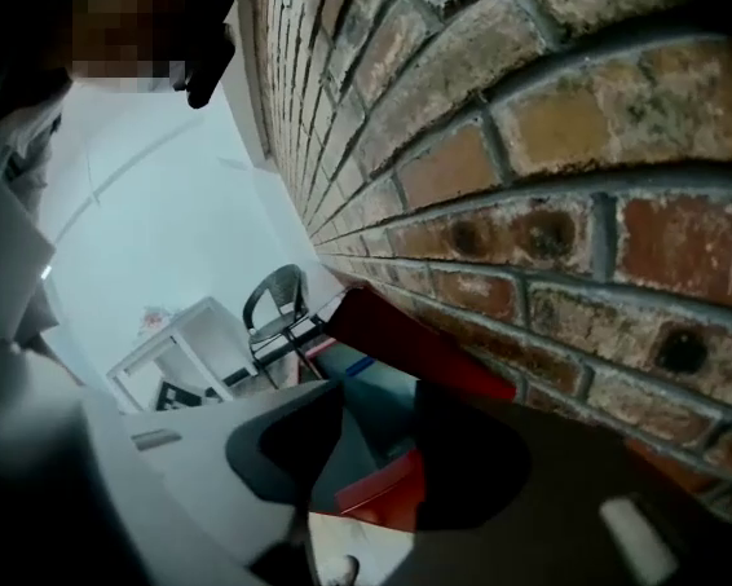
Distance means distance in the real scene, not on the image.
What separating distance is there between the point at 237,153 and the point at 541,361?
72.10 inches

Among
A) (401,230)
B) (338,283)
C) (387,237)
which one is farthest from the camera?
(338,283)

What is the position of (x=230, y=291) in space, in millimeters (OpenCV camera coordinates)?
(-1024, -4, 1331)

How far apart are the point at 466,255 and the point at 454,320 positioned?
0.10 meters

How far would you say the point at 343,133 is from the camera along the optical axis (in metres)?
0.23

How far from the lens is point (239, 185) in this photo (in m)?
1.17

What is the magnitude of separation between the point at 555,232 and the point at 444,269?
12.4 centimetres

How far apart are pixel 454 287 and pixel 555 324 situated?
0.354 feet

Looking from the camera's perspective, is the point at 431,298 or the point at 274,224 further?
the point at 274,224

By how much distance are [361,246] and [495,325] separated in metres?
0.31

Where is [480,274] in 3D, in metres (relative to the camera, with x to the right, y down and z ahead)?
(0.103, -0.016, 0.158)

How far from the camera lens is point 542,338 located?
0.12 m

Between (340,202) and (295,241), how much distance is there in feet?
3.48

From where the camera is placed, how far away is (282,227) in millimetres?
1287

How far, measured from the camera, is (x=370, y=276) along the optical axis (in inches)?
18.19

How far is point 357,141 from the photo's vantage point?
215 mm

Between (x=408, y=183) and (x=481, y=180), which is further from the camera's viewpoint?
(x=408, y=183)

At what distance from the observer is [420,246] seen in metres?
0.22

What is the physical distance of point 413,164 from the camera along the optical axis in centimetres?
16.0

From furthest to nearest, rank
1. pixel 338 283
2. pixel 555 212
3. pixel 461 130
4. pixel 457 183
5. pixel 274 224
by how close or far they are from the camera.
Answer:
pixel 274 224 > pixel 338 283 > pixel 457 183 > pixel 461 130 > pixel 555 212

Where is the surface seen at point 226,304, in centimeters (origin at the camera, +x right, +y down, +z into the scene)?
(-107.2, 9.5, 134.5)

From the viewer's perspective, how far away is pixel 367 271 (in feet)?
1.51

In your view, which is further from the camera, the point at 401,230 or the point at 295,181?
the point at 295,181
